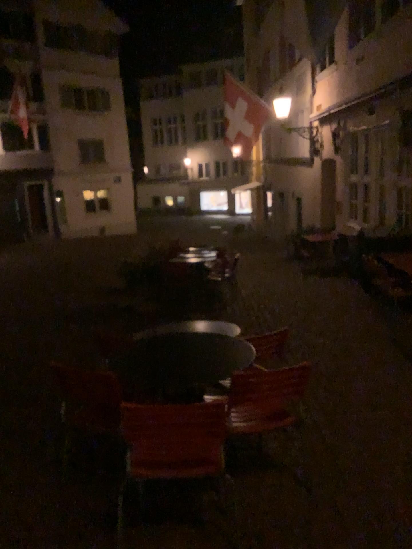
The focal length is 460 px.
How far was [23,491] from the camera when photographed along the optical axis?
2549 millimetres

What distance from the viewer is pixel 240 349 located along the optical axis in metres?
2.55

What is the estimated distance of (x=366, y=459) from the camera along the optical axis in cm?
280

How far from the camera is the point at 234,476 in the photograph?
105 inches

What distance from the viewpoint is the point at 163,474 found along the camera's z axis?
2027 mm

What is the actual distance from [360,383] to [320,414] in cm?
68

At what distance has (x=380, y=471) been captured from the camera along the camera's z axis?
265 cm

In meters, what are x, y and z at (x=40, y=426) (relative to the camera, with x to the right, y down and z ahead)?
(-1.17, 1.13, 3.30)

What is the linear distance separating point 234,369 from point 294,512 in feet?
2.58

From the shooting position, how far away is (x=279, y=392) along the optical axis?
240 cm

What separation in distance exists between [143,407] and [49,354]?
3.39 meters

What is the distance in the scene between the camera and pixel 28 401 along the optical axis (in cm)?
374

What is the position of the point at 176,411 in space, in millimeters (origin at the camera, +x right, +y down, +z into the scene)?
(-118, 581, 1878)

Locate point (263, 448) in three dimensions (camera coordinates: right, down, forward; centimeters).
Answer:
(38, 115, 297)

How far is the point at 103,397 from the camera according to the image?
7.70 feet
